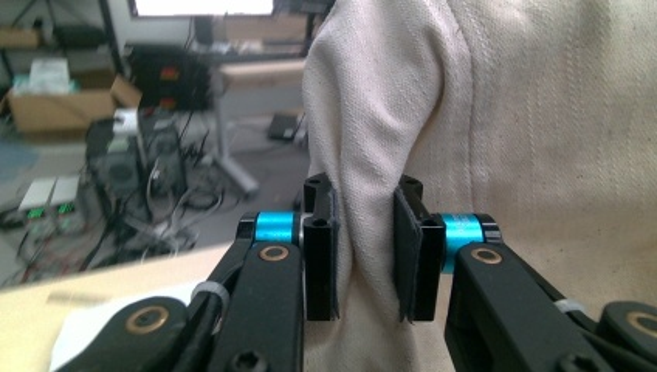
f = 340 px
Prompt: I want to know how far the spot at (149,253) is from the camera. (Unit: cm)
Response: 135.7 cm

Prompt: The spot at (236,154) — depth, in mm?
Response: 2108 mm

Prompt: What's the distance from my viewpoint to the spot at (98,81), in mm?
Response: 2203 mm

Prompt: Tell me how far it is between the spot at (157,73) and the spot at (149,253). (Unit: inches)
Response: 63.3 in

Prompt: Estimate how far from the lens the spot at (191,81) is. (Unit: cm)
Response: 249.8 cm

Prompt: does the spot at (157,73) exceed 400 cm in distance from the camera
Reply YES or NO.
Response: NO

